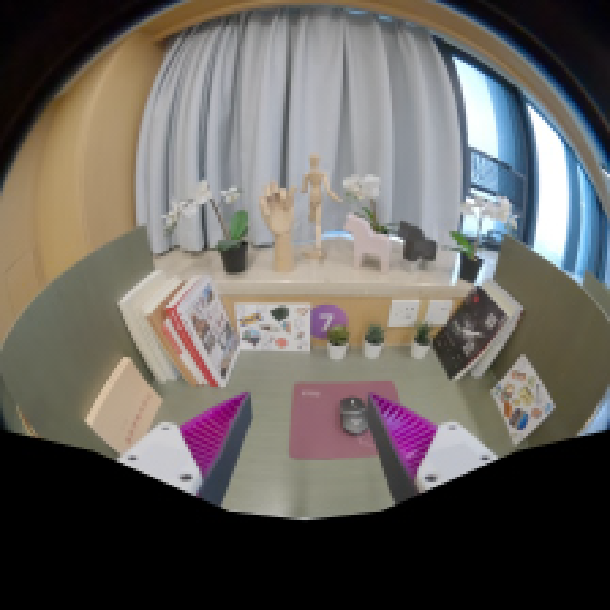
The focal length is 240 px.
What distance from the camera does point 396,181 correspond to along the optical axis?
812mm

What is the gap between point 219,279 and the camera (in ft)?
2.089

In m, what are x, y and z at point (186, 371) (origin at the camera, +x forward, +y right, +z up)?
(0.541, -0.305, -0.173)

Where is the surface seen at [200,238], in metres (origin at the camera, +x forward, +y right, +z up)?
(0.786, -0.383, 0.240)

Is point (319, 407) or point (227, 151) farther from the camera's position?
point (227, 151)

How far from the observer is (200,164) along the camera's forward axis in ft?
2.400

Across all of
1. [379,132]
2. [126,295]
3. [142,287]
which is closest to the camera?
[126,295]

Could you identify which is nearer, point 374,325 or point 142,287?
point 142,287

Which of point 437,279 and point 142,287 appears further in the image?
point 437,279

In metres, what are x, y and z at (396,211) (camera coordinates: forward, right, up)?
(0.874, 0.371, 0.381)

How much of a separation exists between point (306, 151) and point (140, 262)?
2.223ft

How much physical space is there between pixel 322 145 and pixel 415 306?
0.674 meters

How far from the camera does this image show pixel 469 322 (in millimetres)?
568

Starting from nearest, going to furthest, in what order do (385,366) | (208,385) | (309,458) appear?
(309,458) < (208,385) < (385,366)

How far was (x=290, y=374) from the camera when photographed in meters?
0.618

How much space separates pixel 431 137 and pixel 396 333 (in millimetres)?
801

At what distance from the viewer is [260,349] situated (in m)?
0.701

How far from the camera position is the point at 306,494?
0.338 metres

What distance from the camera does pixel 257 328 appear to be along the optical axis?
0.673m

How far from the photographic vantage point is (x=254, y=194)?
0.786m

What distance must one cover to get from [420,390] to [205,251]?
2.861 ft

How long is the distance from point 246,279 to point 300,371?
0.955 ft

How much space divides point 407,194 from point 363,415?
0.832 metres
